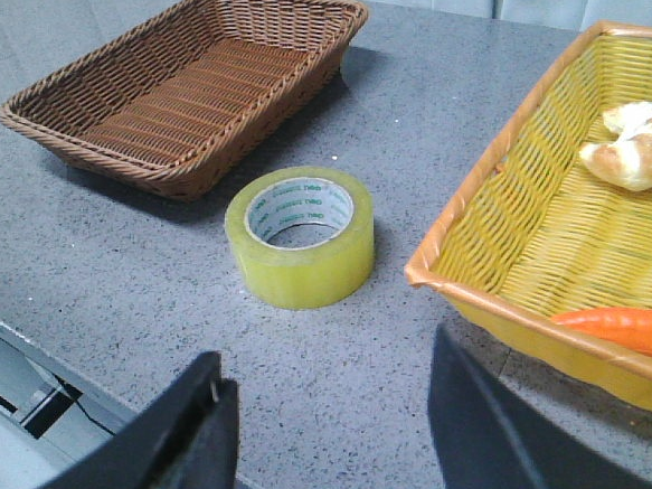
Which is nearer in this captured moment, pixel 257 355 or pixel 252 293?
pixel 257 355

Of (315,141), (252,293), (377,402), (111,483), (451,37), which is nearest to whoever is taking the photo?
(111,483)

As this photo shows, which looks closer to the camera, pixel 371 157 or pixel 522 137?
pixel 522 137

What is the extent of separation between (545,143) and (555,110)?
0.036 m

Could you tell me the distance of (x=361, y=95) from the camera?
1.991 feet

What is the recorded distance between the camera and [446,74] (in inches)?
24.56

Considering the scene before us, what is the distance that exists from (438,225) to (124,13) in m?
0.713

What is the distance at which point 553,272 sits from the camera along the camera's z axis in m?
0.387

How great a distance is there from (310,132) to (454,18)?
30.3 cm

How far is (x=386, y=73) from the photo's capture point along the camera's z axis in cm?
63.7

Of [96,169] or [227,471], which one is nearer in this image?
[227,471]

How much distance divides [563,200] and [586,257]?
66mm

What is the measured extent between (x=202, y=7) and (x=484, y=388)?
0.699 meters

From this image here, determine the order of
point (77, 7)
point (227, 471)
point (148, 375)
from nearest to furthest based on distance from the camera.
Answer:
point (227, 471) < point (148, 375) < point (77, 7)

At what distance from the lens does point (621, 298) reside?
36.9 centimetres

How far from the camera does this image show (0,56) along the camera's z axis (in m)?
0.770

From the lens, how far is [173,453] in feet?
0.259

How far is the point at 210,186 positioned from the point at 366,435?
0.884ft

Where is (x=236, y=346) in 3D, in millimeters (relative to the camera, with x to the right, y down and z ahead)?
(-63, 71, 385)

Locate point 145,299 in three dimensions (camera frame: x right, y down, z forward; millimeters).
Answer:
(-138, 42, 423)

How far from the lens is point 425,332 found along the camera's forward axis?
378 mm

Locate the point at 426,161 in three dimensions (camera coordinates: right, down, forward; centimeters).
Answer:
(9.4, -7.7, 51.4)

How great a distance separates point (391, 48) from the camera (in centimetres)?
67.8
